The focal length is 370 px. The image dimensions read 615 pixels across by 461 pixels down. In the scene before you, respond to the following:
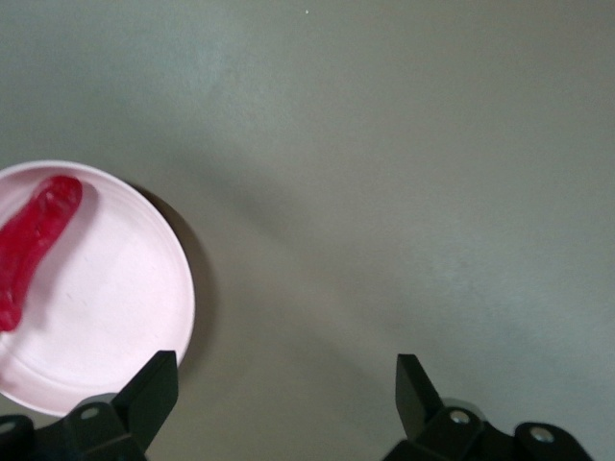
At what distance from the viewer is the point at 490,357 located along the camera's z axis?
0.968ft

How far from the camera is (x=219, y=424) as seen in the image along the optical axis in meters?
0.31

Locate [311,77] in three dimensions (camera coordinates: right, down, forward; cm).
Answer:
(0.1, -11.5, 27.2)

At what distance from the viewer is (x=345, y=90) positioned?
0.27m

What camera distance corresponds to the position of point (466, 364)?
29.7 centimetres

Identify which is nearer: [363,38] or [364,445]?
[363,38]

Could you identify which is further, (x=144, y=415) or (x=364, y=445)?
(x=364, y=445)

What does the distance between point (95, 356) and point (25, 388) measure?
0.189 feet

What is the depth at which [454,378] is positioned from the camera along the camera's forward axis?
0.30 metres

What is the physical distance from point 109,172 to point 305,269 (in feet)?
0.56

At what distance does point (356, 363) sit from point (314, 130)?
18.7 centimetres

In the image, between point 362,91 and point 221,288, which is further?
point 221,288

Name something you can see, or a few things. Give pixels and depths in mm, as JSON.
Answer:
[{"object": "red chili", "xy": [35, 245], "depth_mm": 267}, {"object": "pink plate", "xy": [106, 317], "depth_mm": 299}]

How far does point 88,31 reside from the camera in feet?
0.90

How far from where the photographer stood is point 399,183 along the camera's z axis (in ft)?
0.92

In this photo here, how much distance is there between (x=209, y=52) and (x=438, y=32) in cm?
16.6

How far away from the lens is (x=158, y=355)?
141mm

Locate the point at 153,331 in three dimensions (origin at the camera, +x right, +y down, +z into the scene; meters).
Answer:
(-0.126, 0.078, 0.297)
